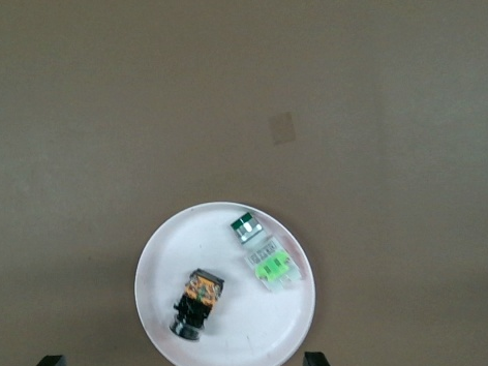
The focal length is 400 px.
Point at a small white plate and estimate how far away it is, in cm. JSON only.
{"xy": [255, 326], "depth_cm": 42.0}
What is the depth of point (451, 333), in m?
0.390
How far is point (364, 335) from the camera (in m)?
0.403
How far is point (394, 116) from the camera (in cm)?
38.9
